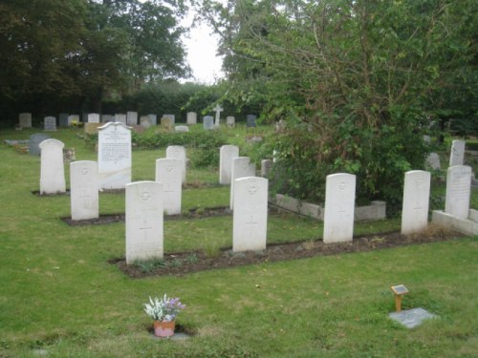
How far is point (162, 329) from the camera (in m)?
5.57
